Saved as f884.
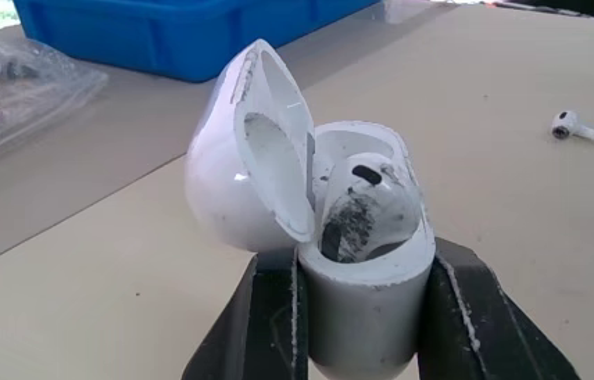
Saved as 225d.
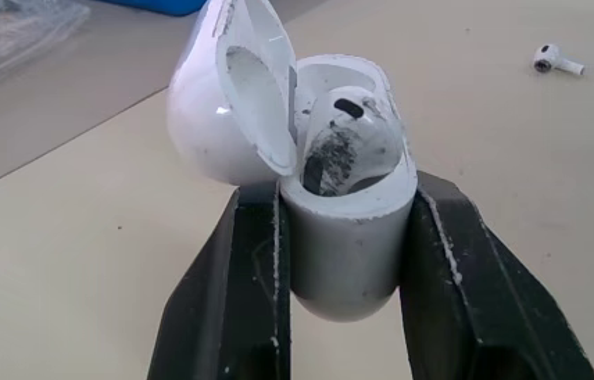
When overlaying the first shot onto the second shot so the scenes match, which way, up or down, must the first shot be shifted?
up
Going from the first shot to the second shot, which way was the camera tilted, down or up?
down
